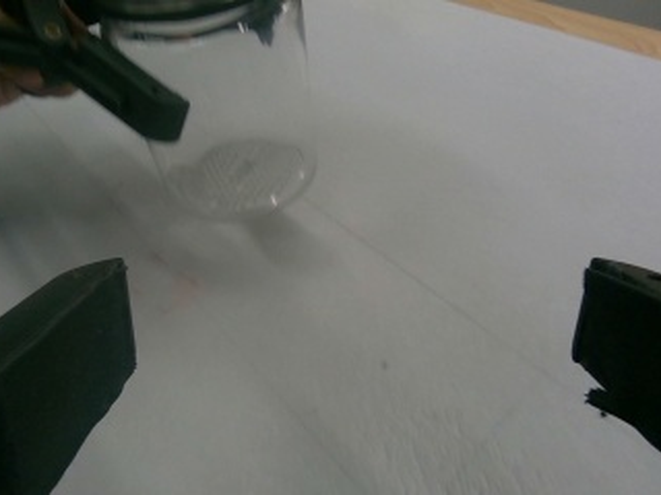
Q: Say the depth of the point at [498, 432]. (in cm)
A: Around 18.7 cm.
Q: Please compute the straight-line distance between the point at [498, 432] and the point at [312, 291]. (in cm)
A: Around 10.8 cm.
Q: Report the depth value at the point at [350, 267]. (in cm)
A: Around 24.9 cm.
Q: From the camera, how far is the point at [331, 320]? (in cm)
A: Around 22.7 cm.
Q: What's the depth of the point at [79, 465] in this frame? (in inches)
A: Around 7.3 in.
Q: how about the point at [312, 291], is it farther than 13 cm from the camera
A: Yep.
